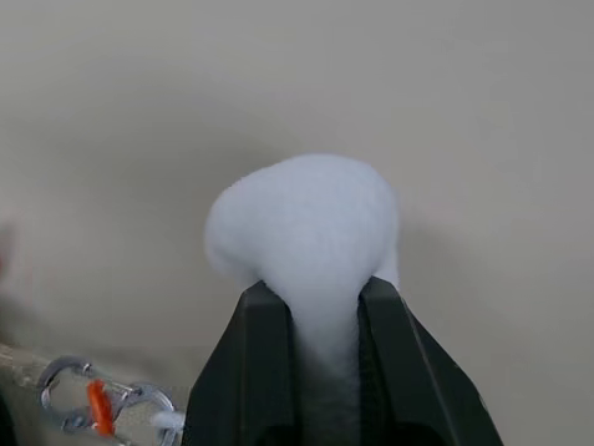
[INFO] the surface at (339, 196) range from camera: 8.4 cm
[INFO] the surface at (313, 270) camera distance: 7.5 cm
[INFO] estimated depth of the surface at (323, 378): 7.3 cm
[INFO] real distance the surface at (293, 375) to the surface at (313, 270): 1.7 cm
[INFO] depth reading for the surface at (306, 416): 7.2 cm
